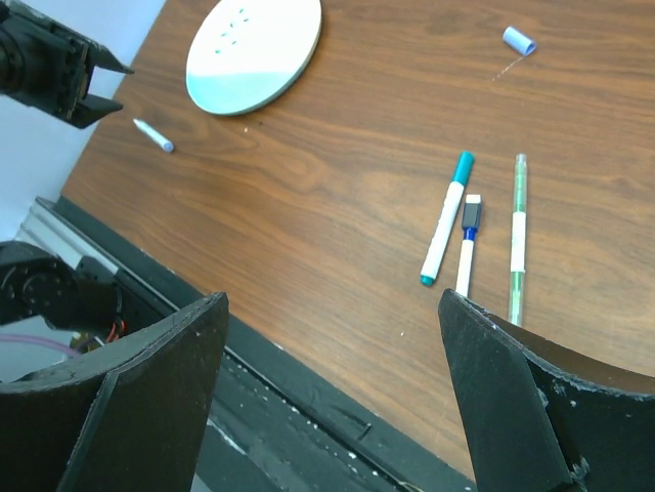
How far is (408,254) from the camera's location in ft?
1.188

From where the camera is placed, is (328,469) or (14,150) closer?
(328,469)

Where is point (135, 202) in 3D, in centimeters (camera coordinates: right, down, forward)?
(-27.4, -6.9, 54.9)

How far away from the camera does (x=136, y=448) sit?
8.1 cm

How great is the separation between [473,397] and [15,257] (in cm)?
44.4

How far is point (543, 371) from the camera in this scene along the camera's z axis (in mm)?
75

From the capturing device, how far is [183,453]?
0.347 ft

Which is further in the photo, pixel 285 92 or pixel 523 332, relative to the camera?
pixel 285 92

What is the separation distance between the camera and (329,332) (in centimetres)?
37.6

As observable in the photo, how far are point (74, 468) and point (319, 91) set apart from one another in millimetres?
449

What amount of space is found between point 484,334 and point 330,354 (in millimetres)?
281

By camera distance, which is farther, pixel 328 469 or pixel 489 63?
pixel 489 63

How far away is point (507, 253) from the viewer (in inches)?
12.87

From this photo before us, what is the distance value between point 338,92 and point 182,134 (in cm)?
23.1

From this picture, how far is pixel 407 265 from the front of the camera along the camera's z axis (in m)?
0.360

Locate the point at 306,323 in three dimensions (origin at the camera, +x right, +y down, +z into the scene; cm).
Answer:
(-2.8, 6.8, 38.9)

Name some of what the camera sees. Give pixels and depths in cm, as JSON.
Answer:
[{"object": "lavender cap", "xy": [519, 40], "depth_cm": 35.9}]

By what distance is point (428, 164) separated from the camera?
0.377m
